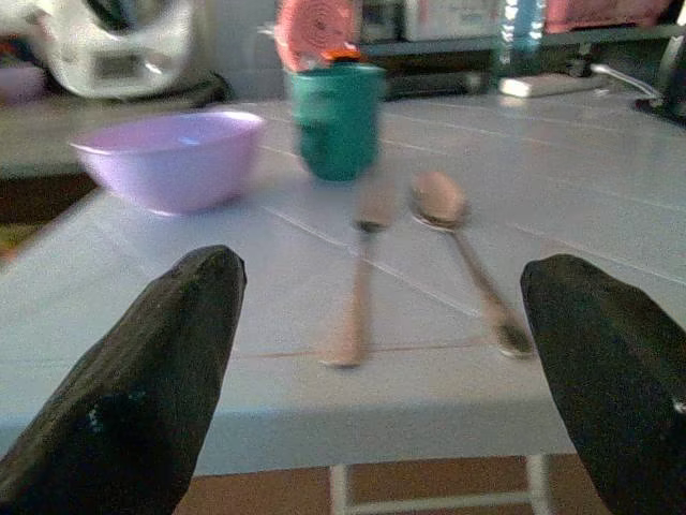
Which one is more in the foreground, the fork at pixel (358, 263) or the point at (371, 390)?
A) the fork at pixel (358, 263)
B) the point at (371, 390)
B
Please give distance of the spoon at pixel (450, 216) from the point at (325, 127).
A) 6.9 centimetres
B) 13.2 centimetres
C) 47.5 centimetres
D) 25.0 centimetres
B
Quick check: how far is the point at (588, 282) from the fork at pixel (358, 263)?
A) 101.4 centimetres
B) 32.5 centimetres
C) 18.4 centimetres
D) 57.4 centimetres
C
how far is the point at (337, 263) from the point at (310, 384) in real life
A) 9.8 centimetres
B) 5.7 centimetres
A
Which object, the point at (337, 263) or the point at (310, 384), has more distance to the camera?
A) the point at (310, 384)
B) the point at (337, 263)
B
